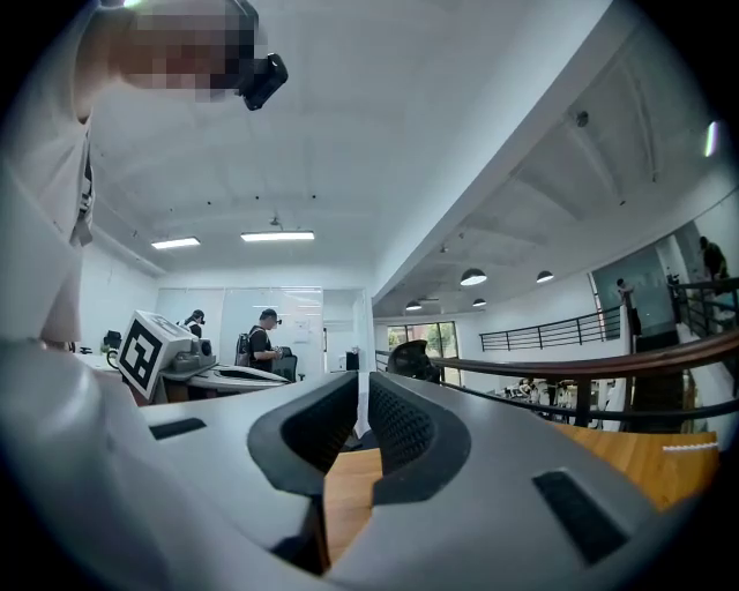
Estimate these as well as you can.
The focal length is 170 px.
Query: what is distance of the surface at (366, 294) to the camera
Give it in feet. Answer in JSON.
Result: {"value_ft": 12.8}
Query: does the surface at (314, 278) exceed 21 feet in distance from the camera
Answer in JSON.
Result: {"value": false}
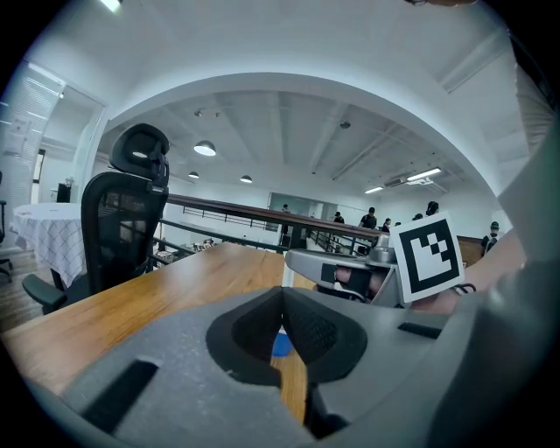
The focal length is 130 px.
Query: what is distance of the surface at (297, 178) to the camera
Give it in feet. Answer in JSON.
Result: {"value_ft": 21.5}
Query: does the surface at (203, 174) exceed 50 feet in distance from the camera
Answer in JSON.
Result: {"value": false}
